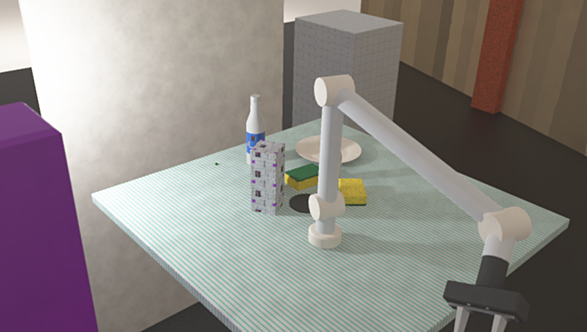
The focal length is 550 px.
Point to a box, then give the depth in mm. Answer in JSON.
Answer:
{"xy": [267, 176], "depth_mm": 1475}

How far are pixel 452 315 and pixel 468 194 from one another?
12.34 inches

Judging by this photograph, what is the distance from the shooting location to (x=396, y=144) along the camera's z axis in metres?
1.127

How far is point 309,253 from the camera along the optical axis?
1371mm

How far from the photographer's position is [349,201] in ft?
5.155

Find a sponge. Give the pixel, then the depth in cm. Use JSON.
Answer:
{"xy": [353, 191], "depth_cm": 158.5}

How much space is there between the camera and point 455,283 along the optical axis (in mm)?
1002

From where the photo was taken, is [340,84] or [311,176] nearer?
[340,84]

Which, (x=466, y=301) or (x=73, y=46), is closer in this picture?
(x=466, y=301)

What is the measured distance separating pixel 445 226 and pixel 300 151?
572mm

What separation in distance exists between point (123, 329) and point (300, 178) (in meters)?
1.118

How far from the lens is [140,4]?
5.859 feet

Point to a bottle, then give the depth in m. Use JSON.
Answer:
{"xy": [254, 126], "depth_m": 1.724}

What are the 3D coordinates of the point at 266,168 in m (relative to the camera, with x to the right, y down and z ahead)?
(-0.071, 0.006, 1.464)

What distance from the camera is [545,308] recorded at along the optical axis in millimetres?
2483

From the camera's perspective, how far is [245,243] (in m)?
1.401

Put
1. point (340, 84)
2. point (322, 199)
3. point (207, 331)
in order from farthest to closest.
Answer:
point (207, 331) → point (322, 199) → point (340, 84)

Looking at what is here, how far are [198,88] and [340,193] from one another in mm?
910

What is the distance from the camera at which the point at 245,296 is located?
122.3 cm

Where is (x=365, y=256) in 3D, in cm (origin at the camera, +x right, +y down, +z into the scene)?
(18.0, 22.5, 136.6)
